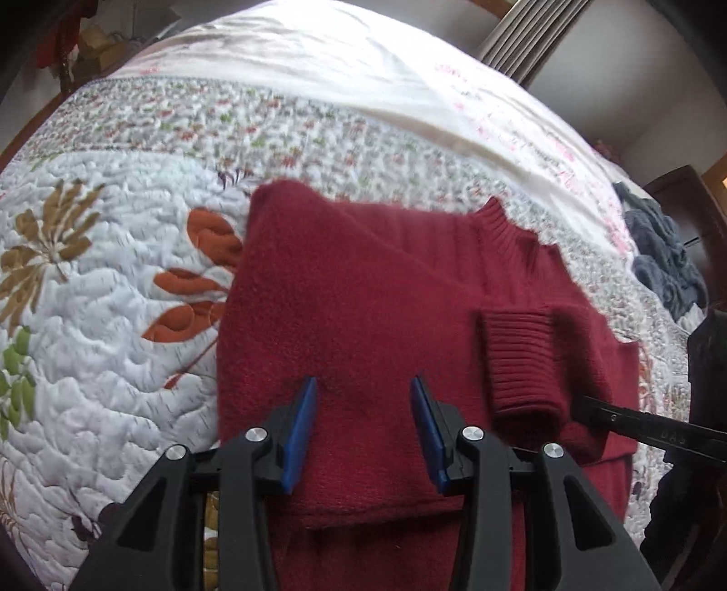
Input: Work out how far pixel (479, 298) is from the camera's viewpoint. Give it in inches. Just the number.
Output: 7.6
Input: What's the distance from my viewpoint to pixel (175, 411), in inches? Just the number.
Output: 4.1
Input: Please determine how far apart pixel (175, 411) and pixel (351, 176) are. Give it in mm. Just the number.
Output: 217
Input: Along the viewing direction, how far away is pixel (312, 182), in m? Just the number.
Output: 0.201
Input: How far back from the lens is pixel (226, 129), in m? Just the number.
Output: 0.186
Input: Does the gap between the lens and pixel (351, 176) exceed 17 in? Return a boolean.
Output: false
